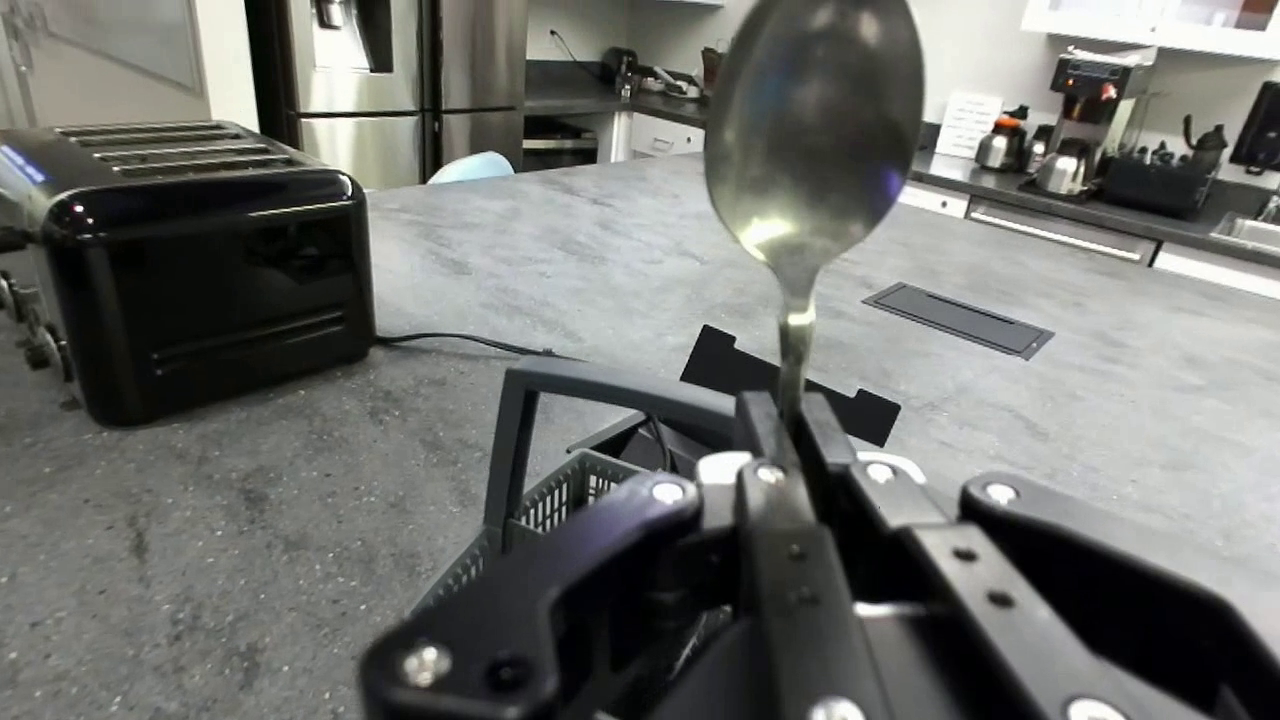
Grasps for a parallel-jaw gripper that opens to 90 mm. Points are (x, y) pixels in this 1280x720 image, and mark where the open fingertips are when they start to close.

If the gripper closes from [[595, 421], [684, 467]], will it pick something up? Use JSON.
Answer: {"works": false, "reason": "too_narrow"}

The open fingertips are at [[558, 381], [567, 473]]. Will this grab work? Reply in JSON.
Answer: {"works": true}

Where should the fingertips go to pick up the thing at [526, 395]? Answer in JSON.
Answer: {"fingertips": [[540, 443], [592, 404]]}

